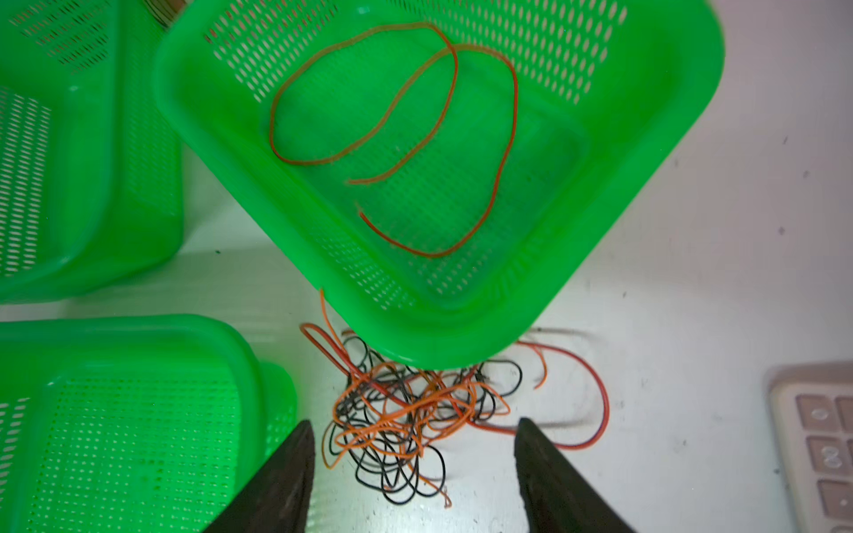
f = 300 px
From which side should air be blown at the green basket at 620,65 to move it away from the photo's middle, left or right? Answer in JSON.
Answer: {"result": "left"}
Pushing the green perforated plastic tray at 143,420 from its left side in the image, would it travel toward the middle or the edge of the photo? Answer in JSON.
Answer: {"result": "the middle"}
